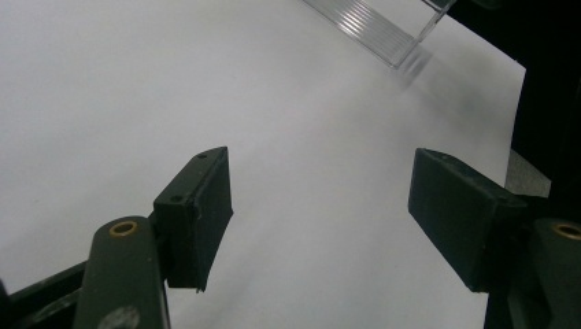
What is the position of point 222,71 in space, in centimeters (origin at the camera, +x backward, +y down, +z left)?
(-23.7, -7.4, 5.3)

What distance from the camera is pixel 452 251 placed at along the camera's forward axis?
84 mm

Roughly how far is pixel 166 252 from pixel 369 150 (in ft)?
0.662

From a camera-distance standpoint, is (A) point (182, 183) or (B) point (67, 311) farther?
(A) point (182, 183)

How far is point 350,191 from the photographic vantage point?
0.216 m

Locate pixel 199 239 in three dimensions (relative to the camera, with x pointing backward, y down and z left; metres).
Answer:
(-0.075, 0.019, 0.023)

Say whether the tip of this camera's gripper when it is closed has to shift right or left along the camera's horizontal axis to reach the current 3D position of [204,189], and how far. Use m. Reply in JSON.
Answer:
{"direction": "left", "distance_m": 0.033}

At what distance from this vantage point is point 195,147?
19.3cm

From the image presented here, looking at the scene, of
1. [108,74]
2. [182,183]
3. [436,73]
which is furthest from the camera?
[436,73]

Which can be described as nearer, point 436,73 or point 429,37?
point 436,73

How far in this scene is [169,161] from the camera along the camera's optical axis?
182mm

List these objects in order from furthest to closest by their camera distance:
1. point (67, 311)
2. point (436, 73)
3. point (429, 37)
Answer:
1. point (429, 37)
2. point (436, 73)
3. point (67, 311)

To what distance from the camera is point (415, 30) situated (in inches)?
15.39

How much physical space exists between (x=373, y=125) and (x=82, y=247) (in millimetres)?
226

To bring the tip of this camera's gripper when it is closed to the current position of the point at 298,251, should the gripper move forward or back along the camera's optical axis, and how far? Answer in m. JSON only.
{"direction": "forward", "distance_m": 0.067}

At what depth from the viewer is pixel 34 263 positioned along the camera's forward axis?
0.441 ft

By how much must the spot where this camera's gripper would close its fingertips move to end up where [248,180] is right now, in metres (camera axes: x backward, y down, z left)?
(-0.081, 0.004, 0.037)

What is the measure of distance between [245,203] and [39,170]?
0.365 feet

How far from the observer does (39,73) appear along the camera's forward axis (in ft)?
0.606

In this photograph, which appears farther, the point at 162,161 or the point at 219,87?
the point at 219,87

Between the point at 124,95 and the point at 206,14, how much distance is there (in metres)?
0.122

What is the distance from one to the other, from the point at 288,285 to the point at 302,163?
0.278ft

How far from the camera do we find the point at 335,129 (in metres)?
0.245

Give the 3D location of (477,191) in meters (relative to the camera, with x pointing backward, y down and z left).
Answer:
(-0.075, 0.007, -0.048)

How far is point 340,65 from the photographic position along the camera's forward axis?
0.974 ft

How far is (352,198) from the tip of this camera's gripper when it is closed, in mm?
109

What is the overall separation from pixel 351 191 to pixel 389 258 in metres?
0.052
